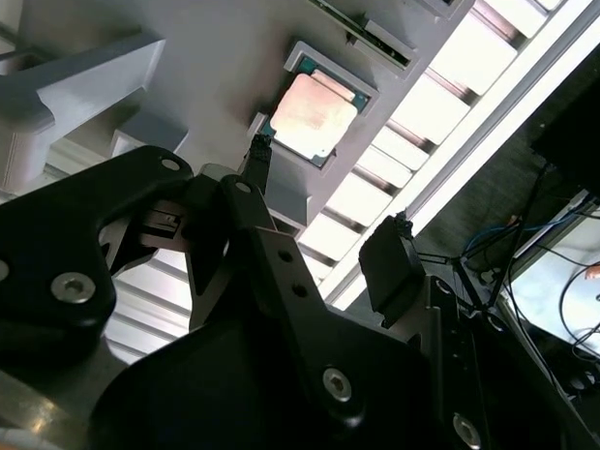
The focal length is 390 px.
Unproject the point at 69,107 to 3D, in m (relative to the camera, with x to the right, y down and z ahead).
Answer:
(-0.092, -0.047, 0.150)

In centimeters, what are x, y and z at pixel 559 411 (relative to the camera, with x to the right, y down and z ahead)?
(5.9, 4.3, 8.7)

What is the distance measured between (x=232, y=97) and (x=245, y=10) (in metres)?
0.050

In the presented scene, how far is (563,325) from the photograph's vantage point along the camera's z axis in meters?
1.379

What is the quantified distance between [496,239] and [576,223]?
8.82 inches

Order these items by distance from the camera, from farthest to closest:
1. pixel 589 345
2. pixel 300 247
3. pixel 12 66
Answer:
pixel 589 345 > pixel 300 247 > pixel 12 66

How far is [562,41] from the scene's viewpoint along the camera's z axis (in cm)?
22.8

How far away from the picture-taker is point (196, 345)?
67mm

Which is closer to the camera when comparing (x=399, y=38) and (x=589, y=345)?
(x=399, y=38)

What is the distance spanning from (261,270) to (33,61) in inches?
8.98

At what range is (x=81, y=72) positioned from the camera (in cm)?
14.7

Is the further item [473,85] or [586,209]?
[586,209]

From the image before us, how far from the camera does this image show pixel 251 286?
3.30 inches

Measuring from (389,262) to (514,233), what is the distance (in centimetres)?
127.3

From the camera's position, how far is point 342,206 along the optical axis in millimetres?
292

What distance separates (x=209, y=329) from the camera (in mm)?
72

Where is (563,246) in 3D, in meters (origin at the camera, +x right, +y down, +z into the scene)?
(0.815, 0.066, 1.184)

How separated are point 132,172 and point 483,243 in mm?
1241

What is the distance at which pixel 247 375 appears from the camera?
6.6cm

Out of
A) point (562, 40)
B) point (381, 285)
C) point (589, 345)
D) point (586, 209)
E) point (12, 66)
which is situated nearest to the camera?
point (381, 285)

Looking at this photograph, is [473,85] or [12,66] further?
[473,85]

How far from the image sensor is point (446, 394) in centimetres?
7.3

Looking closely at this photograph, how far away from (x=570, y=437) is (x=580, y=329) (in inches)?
65.28
